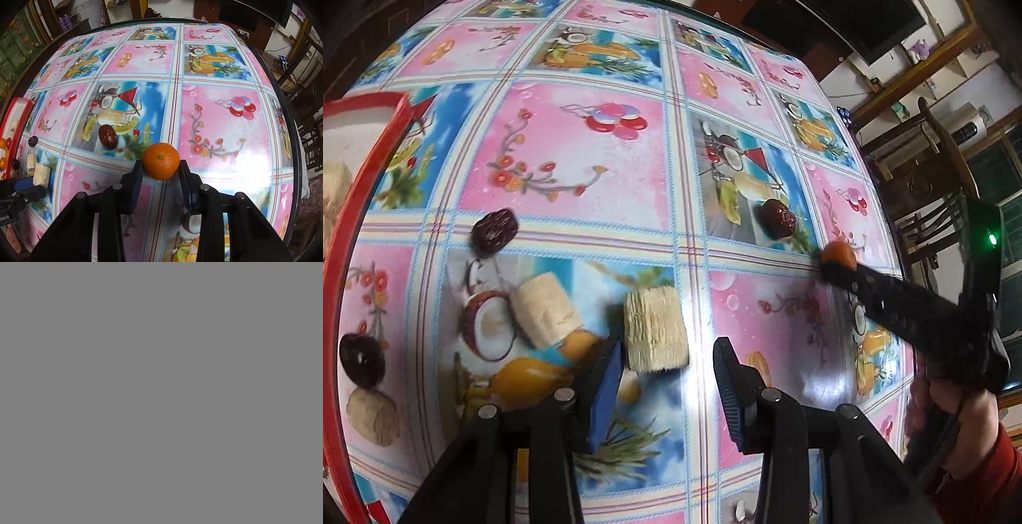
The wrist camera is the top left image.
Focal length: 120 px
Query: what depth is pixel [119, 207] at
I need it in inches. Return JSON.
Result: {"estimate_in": 2.5}
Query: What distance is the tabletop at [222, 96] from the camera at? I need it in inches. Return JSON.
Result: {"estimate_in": 6.1}
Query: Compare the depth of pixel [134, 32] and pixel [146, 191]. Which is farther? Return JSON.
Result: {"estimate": "pixel [134, 32]"}
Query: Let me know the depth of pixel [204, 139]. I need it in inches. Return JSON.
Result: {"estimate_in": 5.4}
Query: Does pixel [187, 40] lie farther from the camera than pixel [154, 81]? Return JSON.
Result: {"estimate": true}
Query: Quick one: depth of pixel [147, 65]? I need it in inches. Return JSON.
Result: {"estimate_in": 7.8}
